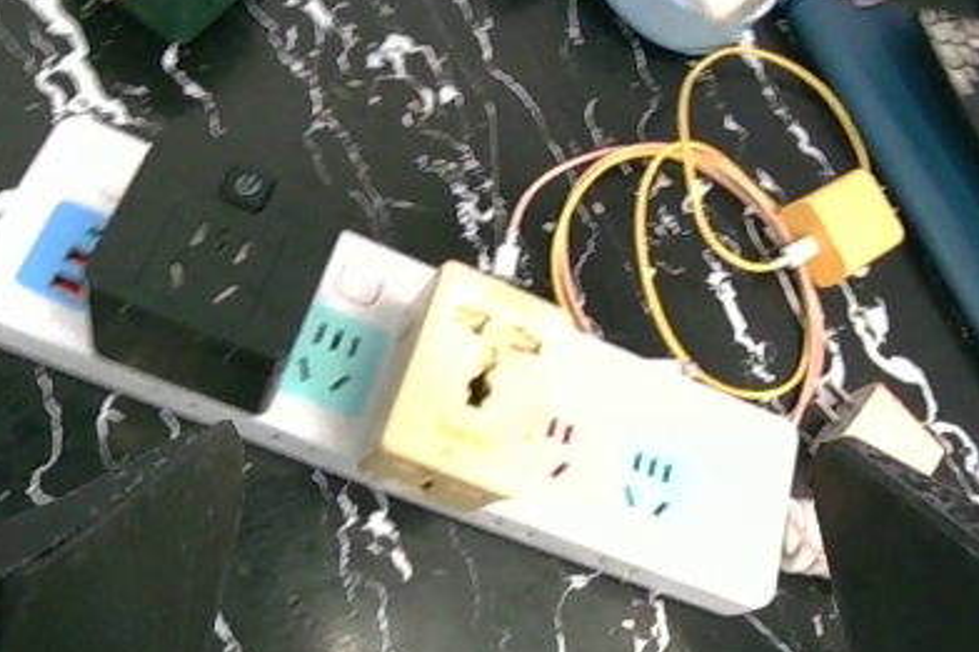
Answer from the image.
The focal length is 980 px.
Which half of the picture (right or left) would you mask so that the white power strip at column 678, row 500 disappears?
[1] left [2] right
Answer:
2
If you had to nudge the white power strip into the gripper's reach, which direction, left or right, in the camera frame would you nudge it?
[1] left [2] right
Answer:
1
